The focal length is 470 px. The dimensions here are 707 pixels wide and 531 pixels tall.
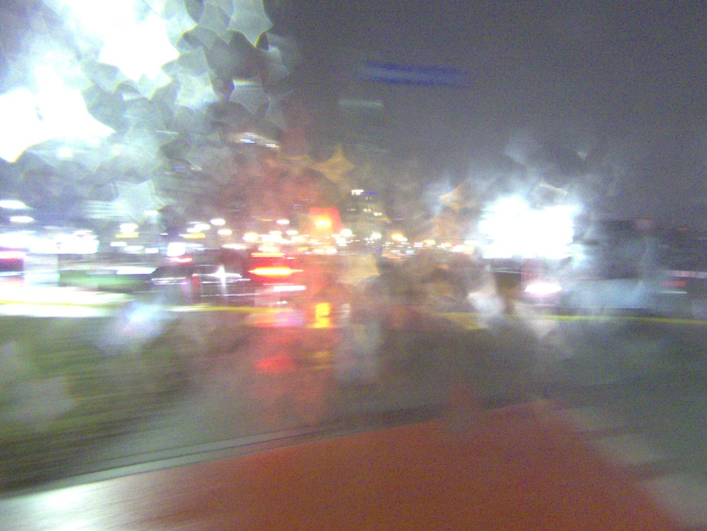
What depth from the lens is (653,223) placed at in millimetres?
17351

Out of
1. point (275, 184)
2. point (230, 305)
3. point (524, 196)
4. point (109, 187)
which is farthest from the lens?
point (275, 184)

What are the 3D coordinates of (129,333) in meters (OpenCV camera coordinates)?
(-3.24, 0.95, 7.26)

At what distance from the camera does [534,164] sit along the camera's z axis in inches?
394

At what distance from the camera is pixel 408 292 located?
53.2ft

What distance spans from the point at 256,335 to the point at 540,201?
6401 millimetres

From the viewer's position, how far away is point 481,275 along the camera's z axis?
18.3 meters

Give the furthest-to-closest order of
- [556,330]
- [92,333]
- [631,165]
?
[631,165]
[556,330]
[92,333]

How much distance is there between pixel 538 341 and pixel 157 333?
19.0ft

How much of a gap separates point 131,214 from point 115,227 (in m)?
1.37

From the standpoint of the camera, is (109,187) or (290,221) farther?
(290,221)

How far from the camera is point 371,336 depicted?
25.5 feet

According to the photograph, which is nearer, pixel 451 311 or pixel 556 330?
pixel 556 330

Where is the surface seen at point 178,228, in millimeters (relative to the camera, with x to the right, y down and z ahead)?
(-6445, -1328, 18297)

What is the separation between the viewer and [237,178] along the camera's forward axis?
48428mm

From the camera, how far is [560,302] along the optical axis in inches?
474

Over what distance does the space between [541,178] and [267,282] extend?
22.9ft

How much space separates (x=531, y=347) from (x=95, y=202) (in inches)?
1400

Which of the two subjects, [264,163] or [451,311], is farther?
[264,163]

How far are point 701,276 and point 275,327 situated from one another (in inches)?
1667

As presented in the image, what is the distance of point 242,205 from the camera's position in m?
45.0

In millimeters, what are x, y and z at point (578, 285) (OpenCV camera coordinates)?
(6025, 506, 12199)

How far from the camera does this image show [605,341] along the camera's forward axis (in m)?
6.72
